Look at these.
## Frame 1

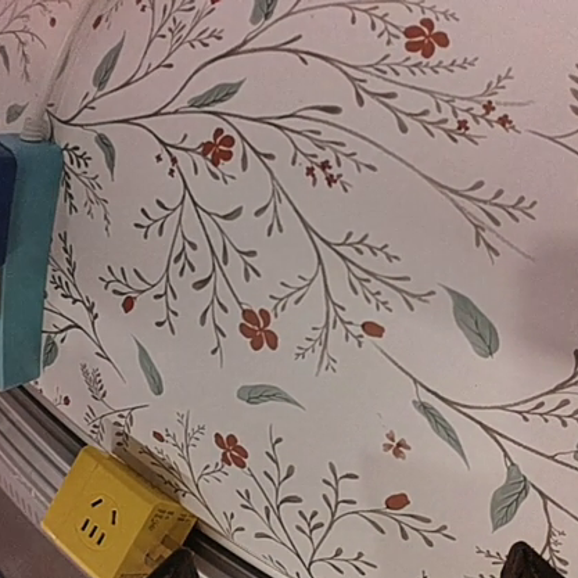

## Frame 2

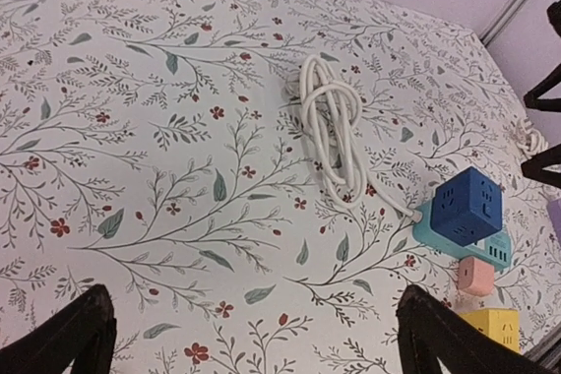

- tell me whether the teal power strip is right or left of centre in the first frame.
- Left
